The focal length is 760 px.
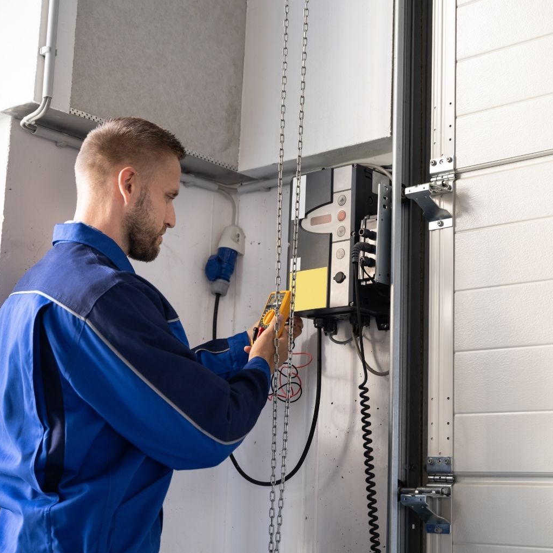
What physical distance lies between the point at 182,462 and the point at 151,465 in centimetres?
10

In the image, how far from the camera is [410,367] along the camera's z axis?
2385mm

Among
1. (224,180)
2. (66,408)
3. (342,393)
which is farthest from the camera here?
(224,180)

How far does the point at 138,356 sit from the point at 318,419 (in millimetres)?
1212

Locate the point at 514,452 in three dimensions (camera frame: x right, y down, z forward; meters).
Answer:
(0.65, 0.48, 2.08)

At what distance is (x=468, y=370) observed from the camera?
86.9 inches

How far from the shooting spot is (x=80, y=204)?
206cm

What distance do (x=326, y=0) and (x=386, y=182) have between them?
2.66 feet

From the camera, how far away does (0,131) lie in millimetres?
2498

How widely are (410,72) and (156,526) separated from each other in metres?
1.64

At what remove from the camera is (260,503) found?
9.33ft

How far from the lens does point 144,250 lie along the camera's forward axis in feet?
6.83

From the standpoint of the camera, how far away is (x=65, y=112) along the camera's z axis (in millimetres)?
2450

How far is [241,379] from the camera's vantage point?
76.6 inches

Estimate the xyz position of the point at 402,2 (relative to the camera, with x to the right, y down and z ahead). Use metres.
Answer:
(0.42, -0.91, 2.52)

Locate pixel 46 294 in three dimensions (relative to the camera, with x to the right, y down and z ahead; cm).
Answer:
(-54, 4, 177)

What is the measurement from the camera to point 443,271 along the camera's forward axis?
232 centimetres

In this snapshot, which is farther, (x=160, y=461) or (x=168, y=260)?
(x=168, y=260)

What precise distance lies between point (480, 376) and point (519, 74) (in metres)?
0.90

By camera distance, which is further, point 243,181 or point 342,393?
point 243,181

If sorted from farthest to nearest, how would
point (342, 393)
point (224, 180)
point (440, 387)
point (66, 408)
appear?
point (224, 180), point (342, 393), point (440, 387), point (66, 408)

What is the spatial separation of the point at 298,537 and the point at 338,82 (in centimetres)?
166

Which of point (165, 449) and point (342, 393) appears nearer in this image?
point (165, 449)
